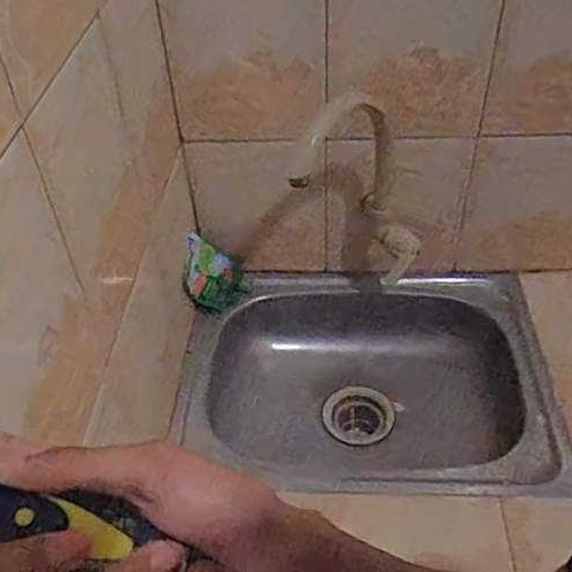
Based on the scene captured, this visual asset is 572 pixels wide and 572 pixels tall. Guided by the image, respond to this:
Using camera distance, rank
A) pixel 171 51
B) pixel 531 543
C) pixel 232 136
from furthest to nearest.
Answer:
pixel 232 136 → pixel 171 51 → pixel 531 543

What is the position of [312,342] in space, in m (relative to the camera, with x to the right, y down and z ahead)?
(0.043, 0.091, 1.041)

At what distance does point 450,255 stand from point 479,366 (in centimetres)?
17.6

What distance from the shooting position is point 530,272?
3.306 ft

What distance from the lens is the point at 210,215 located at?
98.4cm

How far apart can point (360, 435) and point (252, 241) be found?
0.343m

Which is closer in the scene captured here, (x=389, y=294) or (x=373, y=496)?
(x=373, y=496)

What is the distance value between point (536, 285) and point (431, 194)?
0.236 meters

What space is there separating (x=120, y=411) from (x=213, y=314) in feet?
1.089

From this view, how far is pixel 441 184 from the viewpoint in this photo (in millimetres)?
925

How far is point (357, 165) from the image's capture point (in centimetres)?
90.9

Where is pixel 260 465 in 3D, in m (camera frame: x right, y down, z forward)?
(-0.032, 0.223, 0.800)

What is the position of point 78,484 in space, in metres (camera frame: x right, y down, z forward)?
(-0.077, 0.074, 0.239)

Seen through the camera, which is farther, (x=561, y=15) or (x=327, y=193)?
(x=327, y=193)

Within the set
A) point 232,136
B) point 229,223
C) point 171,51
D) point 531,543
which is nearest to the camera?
point 531,543

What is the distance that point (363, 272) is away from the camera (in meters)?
1.023

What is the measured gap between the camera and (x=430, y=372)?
1.025 meters

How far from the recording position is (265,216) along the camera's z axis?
3.246 ft

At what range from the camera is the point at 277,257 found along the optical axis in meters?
1.030

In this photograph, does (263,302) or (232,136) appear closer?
(232,136)

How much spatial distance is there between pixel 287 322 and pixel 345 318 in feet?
0.298

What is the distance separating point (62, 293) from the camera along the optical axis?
513 mm

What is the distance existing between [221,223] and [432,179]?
31.7cm
